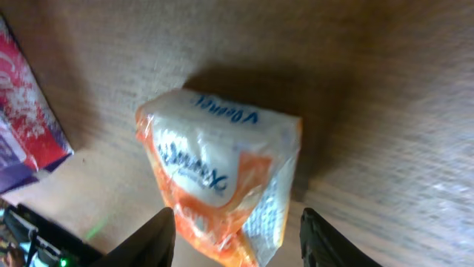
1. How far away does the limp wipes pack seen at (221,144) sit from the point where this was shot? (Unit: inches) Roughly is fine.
3 inches.
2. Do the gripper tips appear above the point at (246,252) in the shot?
Yes.
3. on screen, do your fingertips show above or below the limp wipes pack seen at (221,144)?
Below.
